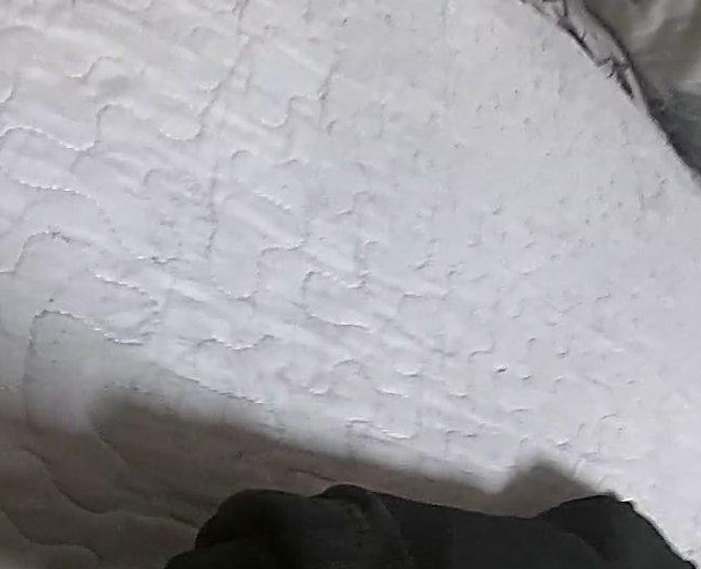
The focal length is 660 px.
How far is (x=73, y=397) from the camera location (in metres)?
0.149

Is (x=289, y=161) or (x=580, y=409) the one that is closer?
(x=289, y=161)

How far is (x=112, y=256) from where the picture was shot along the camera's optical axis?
0.539 ft

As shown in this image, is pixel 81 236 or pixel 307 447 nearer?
pixel 81 236

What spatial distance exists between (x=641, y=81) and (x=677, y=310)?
0.207 m

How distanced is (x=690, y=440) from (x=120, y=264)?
1.272 feet

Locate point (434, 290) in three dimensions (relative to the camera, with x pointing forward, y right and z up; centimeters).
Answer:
(24.9, 3.2, -0.2)

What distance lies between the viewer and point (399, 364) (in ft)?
0.743

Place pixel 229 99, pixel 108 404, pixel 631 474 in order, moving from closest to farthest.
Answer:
pixel 108 404 → pixel 229 99 → pixel 631 474

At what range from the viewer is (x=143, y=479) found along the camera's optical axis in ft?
0.509

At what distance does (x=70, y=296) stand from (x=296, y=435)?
0.252 ft

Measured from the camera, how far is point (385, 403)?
0.710ft

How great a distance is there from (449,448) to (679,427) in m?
0.240

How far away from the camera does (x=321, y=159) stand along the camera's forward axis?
0.753 ft

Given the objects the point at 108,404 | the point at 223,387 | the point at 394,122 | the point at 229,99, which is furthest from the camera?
the point at 394,122

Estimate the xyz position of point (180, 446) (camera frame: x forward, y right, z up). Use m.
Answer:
(0.164, -0.044, -0.041)

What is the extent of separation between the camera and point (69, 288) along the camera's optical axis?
15.4cm

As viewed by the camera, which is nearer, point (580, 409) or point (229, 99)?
point (229, 99)

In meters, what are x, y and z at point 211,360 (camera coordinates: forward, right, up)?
(0.177, -0.038, -0.020)

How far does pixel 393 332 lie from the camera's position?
9.00 inches

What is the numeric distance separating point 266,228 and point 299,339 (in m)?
0.036

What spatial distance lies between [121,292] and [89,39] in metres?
0.085

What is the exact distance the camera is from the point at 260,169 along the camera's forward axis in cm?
20.9
